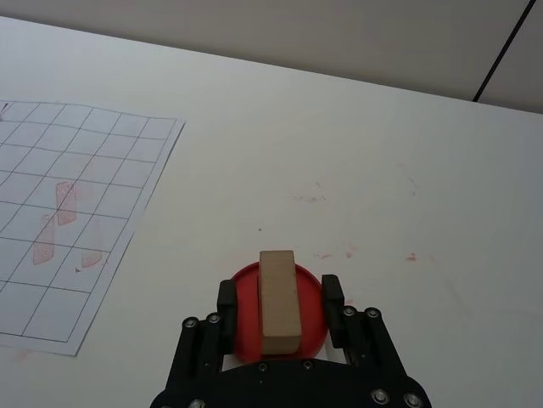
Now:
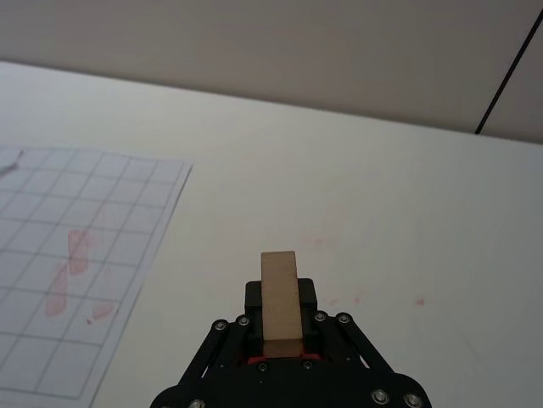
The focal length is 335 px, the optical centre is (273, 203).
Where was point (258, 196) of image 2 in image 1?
[251, 154]
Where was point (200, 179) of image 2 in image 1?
[193, 136]
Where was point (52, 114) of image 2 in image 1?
[38, 67]
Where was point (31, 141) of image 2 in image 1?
[17, 94]
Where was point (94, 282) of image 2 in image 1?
[83, 233]
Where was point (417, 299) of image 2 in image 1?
[408, 256]
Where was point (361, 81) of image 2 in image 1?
[359, 43]
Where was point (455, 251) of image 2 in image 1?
[447, 212]
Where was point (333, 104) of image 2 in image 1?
[330, 68]
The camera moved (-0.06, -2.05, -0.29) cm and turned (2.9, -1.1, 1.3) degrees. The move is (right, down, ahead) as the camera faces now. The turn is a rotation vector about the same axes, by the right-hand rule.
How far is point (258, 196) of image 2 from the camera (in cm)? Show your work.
Same point in image 1: (251, 154)
Lens distortion: small
Corrected for the turn = (251, 154) rotated by (-2.9, 1.1, -1.3) degrees = (257, 172)
Parallax in y = 172 - 196 = -24 px
Pixels from centre = 172 - 203 = -31 px
Depth = (focal length × move down - pixels from centre × move ahead) / parallax = (335 × (-2.05) - (-31) × (-0.29)) / (-24) = (-686.75 - 8.99) / (-24) = -695.74 / (-24) = 29.0 cm
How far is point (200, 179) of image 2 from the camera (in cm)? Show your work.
Same point in image 1: (193, 136)
Lens distortion: small
Corrected for the turn = (193, 136) rotated by (-2.9, 1.1, -1.3) degrees = (199, 155)
Parallax in y = 155 - 179 = -24 px
Pixels from centre = 155 - 203 = -48 px
Depth = (focal length × move down - pixels from centre × move ahead) / parallax = (335 × (-2.05) - (-48) × (-0.29)) / (-24) = (-686.75 - 13.92) / (-24) = -700.67 / (-24) = 29.2 cm
